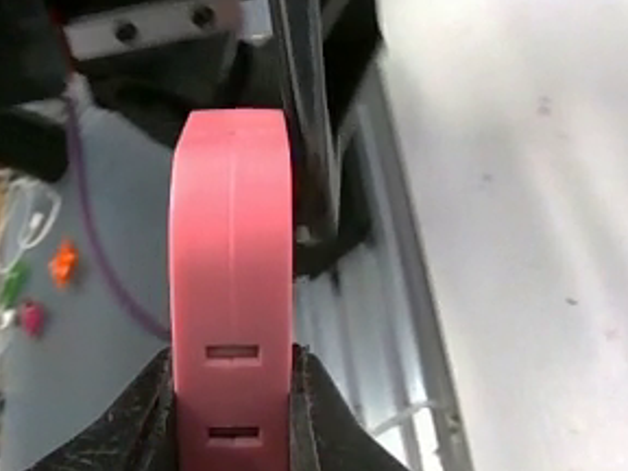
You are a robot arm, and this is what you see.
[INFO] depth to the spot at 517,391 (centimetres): 35.0
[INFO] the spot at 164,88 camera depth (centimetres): 42.0
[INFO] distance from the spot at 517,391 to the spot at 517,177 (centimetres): 9.8
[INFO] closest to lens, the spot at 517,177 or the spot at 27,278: spot at 517,177
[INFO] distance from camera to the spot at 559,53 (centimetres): 39.4
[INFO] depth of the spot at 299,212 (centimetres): 15.3
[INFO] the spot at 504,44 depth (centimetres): 42.5
